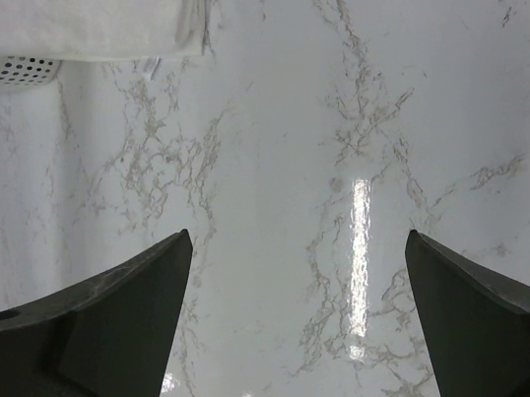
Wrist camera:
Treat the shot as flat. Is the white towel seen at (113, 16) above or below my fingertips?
above
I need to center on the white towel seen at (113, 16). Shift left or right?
left
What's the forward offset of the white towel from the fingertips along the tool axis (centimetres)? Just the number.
37.8
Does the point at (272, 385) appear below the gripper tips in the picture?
yes
